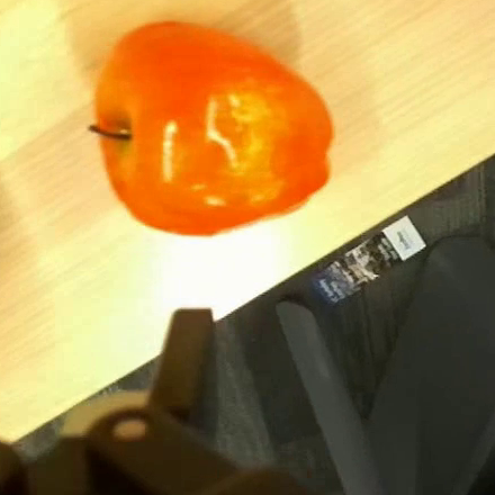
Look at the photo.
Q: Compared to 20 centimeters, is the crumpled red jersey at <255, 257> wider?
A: no crumpled red jersey in this image
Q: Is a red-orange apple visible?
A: yes
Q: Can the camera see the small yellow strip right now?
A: no
